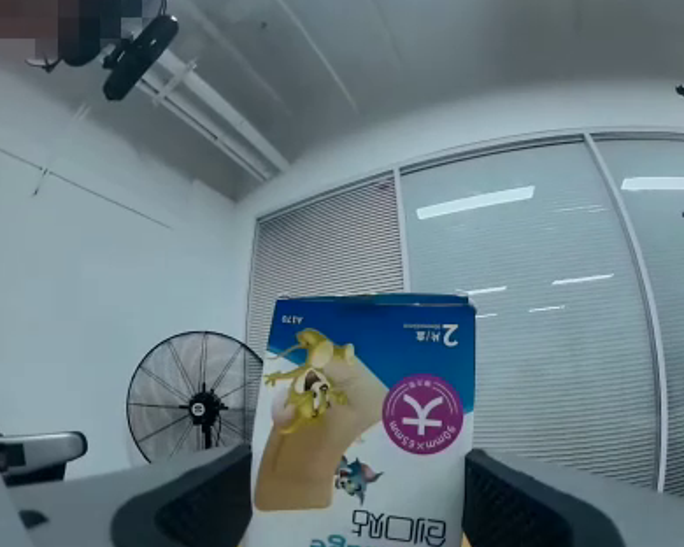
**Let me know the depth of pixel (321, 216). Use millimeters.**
1709 millimeters

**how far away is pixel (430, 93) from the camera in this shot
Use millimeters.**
1644 millimeters

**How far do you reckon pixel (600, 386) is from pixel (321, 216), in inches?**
67.3 inches

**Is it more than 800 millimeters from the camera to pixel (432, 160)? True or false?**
true

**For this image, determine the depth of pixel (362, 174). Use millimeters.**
1631 millimeters

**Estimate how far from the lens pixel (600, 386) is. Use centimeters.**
70.3 centimeters

